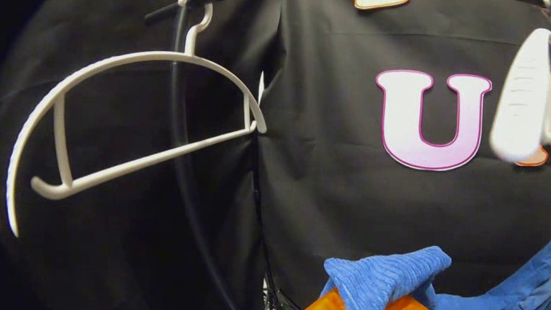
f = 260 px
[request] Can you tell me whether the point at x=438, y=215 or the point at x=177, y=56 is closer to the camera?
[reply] The point at x=177, y=56.
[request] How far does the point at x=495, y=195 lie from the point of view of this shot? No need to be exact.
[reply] Approx. 47cm.
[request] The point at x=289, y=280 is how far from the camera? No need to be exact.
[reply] Approx. 83cm.
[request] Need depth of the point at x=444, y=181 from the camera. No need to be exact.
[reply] Approx. 54cm.
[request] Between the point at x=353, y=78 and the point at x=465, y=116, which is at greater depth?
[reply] The point at x=353, y=78.
